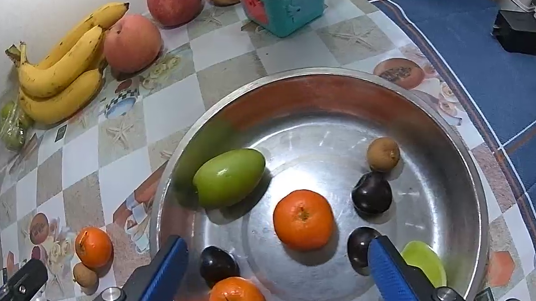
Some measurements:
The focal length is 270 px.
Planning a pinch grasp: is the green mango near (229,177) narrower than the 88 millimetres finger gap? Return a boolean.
true
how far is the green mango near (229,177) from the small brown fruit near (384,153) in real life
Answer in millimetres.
Just about 110 millimetres.
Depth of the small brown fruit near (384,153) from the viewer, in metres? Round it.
It's about 0.18 metres away.
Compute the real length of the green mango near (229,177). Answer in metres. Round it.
Maybe 0.05 metres.
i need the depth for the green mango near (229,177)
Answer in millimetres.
Roughly 186 millimetres from the viewpoint.
